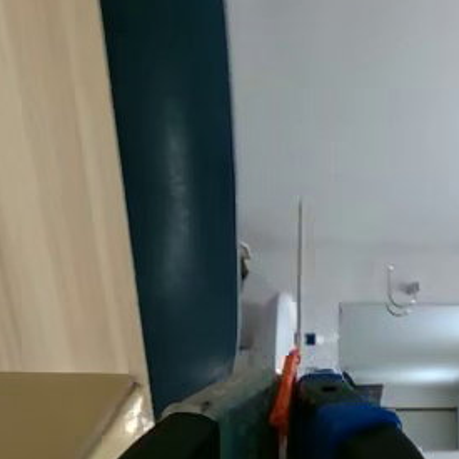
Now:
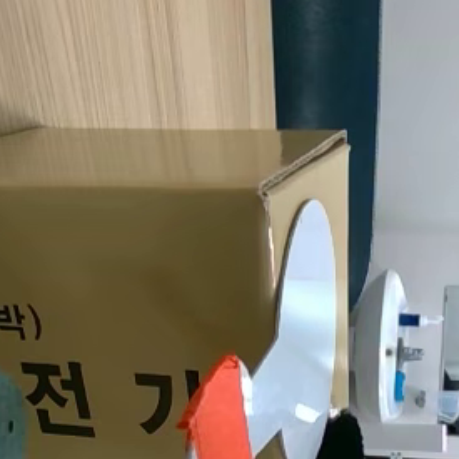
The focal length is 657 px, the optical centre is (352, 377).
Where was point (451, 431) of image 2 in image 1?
hidden
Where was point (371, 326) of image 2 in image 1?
[267, 348]
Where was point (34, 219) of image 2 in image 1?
out of view
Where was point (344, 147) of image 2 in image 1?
[134, 399]
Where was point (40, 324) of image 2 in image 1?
out of view
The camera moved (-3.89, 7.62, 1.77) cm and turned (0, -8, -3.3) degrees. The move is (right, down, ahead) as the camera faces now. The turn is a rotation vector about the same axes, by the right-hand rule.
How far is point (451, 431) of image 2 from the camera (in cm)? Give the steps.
Match in image 1: hidden, so can't triangulate
Depth by eye ≈ 309.5 cm
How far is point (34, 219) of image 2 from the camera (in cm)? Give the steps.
Match in image 1: out of view, so can't triangulate
Depth by eye ≈ 13.8 cm
